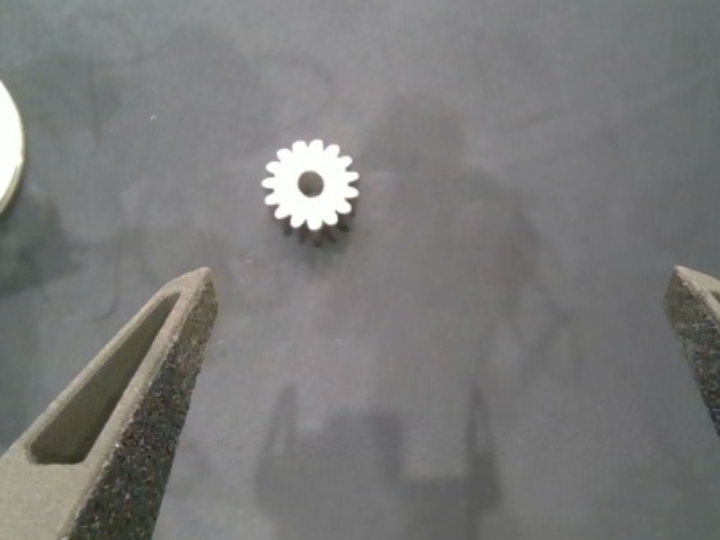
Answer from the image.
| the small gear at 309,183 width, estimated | 4.7 centimetres. |
